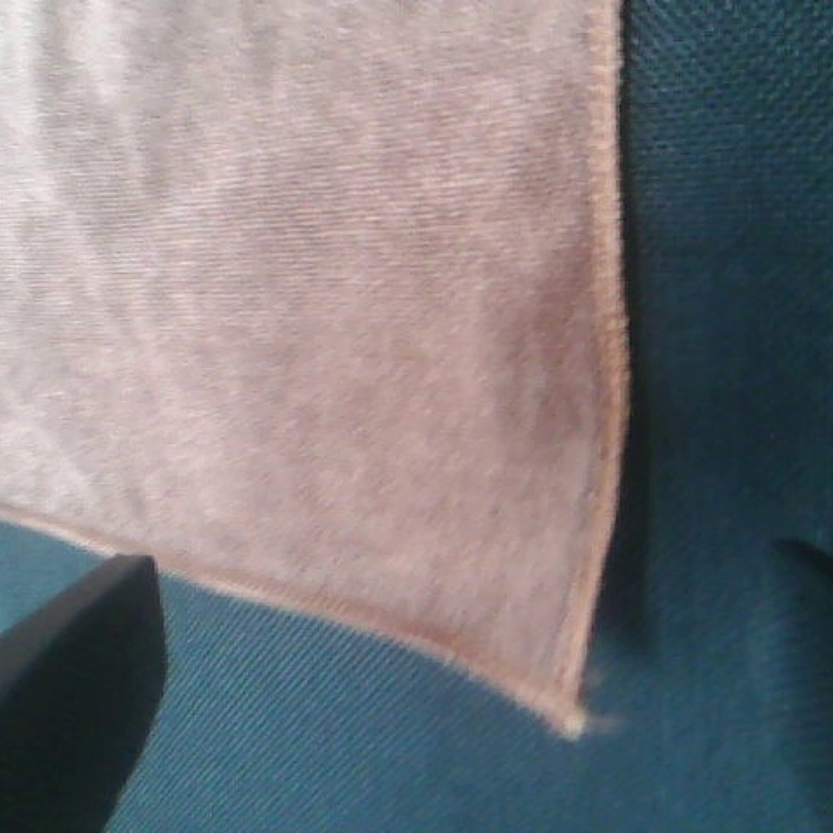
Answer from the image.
Depth aside, aligning with the towel at pixel (280,295) needs a move of 4 centimeters left and 2 centimeters up.
Ignoring sideways offset, the towel at pixel (280,295) is ahead of the fingertips along the approach axis by 9 centimeters.
